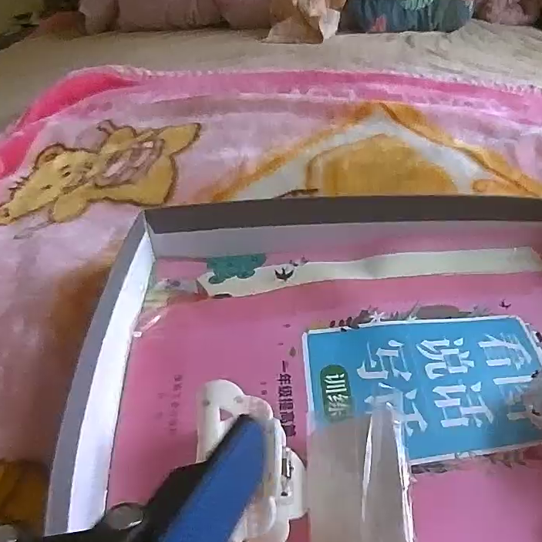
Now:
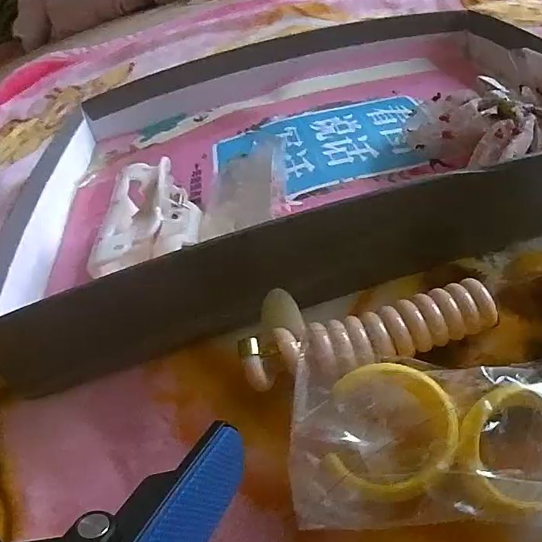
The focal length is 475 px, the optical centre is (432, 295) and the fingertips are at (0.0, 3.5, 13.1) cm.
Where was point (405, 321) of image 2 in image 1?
out of view
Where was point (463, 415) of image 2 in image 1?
out of view
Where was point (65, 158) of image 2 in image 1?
[125, 291]
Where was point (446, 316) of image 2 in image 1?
out of view
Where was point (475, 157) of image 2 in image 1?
out of view
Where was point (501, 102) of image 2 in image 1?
out of view
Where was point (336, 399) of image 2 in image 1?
out of view
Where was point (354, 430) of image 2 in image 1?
out of view
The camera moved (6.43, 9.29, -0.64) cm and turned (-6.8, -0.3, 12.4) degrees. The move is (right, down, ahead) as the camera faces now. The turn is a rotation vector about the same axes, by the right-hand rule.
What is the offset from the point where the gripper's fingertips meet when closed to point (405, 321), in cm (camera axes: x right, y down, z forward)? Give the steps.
Same point in image 1: out of view, so can't triangulate
Depth: about 13.7 cm
Right of the camera = (x - centre x) * depth / focal length = (405 - 432) * 13.7 / 475 = -0.8 cm
Down from the camera = (y - centre y) * depth / focal length = (321 - 295) * 13.7 / 475 = 0.7 cm
From the fingertips = (right, down, depth) - fingertips = (-0.8, 0.7, 13.7) - (0.0, 3.5, 13.1) = (-0.8, -2.8, 0.6) cm
Between the fingers? no
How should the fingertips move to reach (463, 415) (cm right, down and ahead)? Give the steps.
Same point in image 1: out of view, so can't triangulate
Depth: about 11.9 cm
Right of the camera = (x - centre x) * depth / focal length = (463 - 432) * 11.9 / 475 = 0.8 cm
Down from the camera = (y - centre y) * depth / focal length = (415 - 295) * 11.9 / 475 = 3.0 cm
From the fingertips = (right, down, depth) - fingertips = (0.8, 3.0, 11.9) - (0.0, 3.5, 13.1) = (0.8, -0.5, -1.2) cm
Between the fingers? yes
